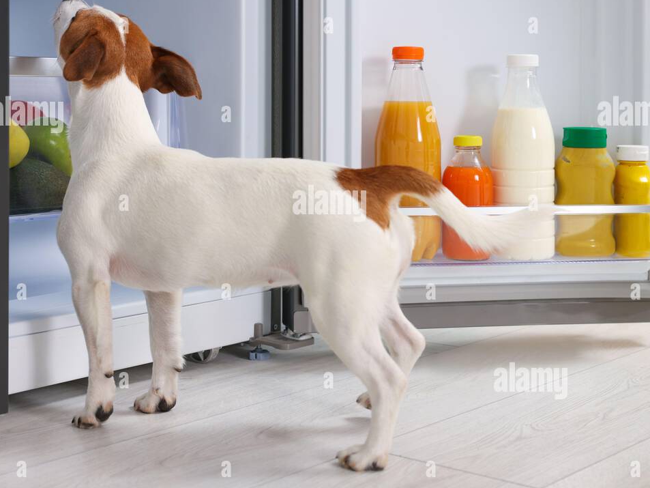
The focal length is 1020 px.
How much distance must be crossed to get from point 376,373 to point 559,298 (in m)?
0.64

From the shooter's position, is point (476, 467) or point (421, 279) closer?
point (476, 467)

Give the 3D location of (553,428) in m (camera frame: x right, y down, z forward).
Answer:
(0.30, 0.24, 1.35)

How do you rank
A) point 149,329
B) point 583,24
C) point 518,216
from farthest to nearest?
1. point 583,24
2. point 149,329
3. point 518,216

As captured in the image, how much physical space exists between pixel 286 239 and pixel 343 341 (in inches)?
5.3

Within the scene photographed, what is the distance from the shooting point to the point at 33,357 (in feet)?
4.57

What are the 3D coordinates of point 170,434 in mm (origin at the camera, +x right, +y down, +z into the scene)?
(-201, 247, 1324)

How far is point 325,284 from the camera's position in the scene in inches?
45.1

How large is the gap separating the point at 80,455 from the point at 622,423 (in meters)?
0.71

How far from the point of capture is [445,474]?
117cm

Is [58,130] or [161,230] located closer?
[161,230]

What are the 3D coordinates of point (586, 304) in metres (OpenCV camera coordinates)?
(0.44, 0.10, 1.71)

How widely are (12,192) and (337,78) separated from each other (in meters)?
0.52

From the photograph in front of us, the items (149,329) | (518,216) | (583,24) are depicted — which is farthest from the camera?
(583,24)

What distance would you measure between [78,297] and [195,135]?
1.55ft

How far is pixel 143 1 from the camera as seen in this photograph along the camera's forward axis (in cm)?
169

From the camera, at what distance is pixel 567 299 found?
171 centimetres

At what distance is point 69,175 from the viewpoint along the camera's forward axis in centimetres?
158

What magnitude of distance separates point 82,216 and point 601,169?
2.89 ft

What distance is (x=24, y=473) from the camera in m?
1.18

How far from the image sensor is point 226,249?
1203 mm

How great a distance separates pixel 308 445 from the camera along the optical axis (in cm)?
128

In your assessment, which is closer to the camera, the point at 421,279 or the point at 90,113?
the point at 90,113
